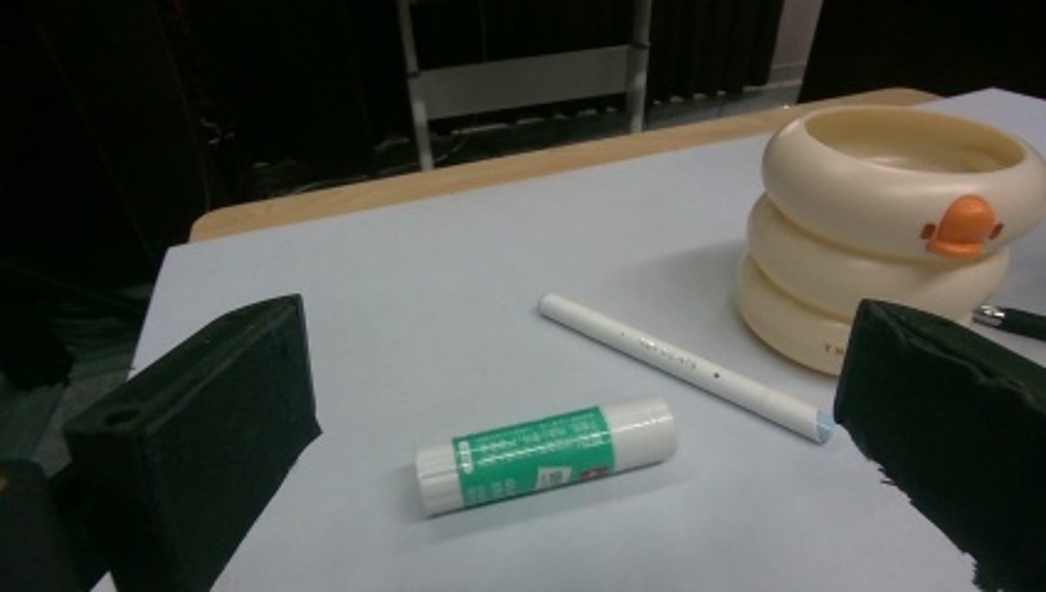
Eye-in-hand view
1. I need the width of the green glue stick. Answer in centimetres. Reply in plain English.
The width across the green glue stick works out to 2.4 centimetres.
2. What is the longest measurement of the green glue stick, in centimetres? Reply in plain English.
Based on the photo, the length of the green glue stick is estimated at 9.5 centimetres.
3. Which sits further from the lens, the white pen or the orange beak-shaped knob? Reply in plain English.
Comparing the white pen and the orange beak-shaped knob, the more distant object is the white pen.
